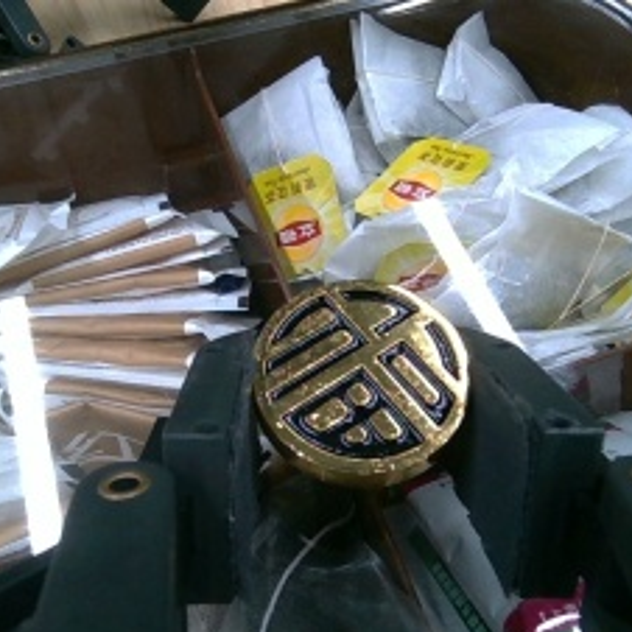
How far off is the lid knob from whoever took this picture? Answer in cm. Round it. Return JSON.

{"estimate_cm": 9}

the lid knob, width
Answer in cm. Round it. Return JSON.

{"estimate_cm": 3}

